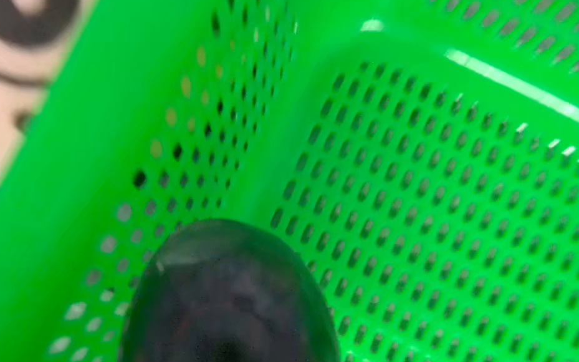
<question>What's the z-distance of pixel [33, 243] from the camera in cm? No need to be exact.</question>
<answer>~6 centimeters</answer>
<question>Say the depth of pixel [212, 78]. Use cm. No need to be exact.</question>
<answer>~10 centimeters</answer>
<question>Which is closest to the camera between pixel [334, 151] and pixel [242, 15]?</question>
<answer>Pixel [242, 15]</answer>
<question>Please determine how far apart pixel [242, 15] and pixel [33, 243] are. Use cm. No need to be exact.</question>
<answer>~7 centimeters</answer>
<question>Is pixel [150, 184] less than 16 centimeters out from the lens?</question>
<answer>Yes</answer>
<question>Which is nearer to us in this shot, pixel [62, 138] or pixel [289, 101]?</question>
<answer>Pixel [62, 138]</answer>
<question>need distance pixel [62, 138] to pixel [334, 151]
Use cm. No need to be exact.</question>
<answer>~12 centimeters</answer>
